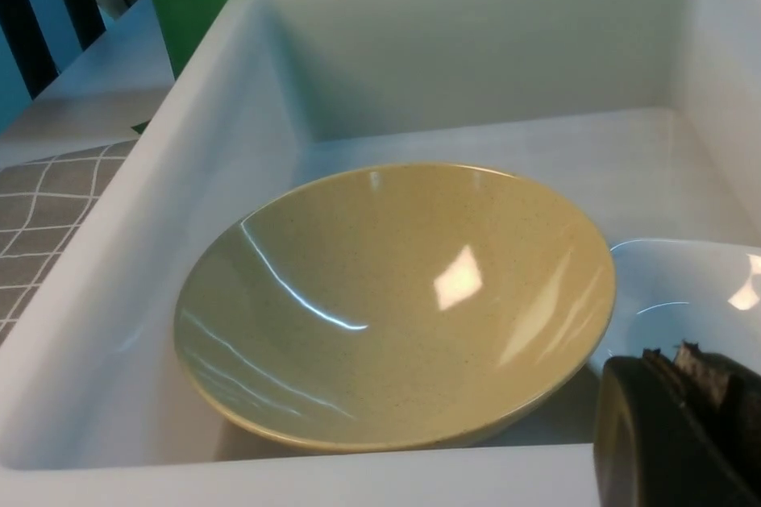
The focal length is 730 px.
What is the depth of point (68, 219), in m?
0.63
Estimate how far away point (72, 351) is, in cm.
28.5
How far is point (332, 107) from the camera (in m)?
0.65
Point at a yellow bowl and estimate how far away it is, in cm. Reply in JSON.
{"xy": [397, 302], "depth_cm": 44.7}
